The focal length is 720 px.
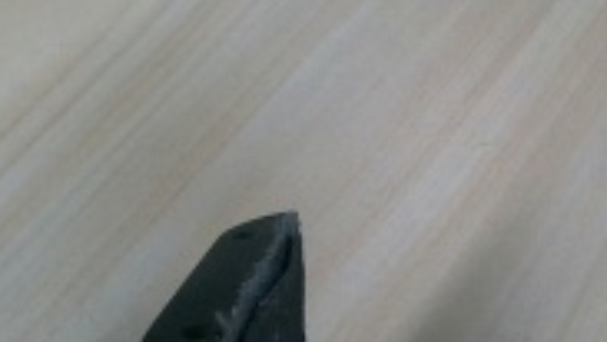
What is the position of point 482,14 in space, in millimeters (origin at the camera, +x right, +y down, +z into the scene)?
(47, -40, 184)

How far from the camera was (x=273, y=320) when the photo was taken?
86 millimetres

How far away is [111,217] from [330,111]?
0.172ft

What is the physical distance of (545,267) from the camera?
5.94 inches

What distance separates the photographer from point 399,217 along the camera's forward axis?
6.14 inches

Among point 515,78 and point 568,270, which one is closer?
point 568,270

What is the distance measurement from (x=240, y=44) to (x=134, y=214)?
4.8 cm

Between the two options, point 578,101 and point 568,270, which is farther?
point 578,101

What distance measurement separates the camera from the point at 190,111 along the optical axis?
16.7cm

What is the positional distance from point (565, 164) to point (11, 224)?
120 mm

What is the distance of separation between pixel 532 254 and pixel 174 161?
8.0 cm

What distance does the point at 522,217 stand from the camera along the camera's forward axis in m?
0.157

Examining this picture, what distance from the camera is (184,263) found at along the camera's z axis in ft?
0.492

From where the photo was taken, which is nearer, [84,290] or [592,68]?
[84,290]

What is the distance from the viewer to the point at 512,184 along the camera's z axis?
0.527 ft

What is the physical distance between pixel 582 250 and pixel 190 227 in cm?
8.5

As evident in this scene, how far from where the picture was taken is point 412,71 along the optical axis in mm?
175

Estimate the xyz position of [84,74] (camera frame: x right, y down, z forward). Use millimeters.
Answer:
(-47, -21, 171)

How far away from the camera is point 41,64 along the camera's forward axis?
172 millimetres

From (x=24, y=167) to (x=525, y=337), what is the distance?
109 mm

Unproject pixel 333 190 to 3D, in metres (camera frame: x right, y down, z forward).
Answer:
(0.007, 0.004, 0.158)
